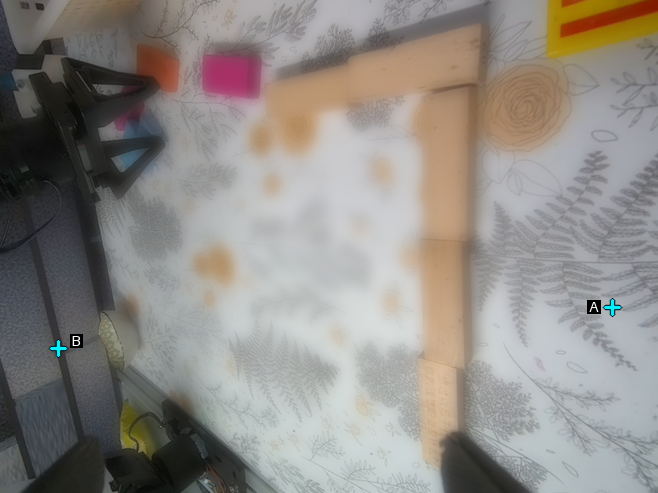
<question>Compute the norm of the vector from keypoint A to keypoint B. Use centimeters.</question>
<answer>77.1 centimeters</answer>
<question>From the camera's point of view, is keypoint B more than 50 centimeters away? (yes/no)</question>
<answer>yes</answer>
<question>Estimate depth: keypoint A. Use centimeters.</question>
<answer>19.9 centimeters</answer>
